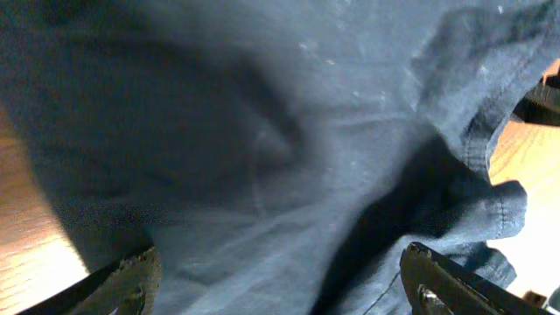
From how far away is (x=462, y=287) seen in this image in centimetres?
6.6

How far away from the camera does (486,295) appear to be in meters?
0.06

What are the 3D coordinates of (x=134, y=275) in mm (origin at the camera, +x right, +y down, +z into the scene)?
(-41, 33, 79)

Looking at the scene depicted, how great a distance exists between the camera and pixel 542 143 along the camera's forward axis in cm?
44.0

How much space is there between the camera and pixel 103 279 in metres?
0.07

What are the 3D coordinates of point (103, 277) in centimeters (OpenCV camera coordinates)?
(-4.3, 2.9, 6.8)

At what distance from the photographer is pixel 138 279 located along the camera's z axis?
0.266 ft

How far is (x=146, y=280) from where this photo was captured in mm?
86

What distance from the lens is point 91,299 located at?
0.06 m

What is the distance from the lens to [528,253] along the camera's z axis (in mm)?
429

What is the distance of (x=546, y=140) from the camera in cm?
44.8
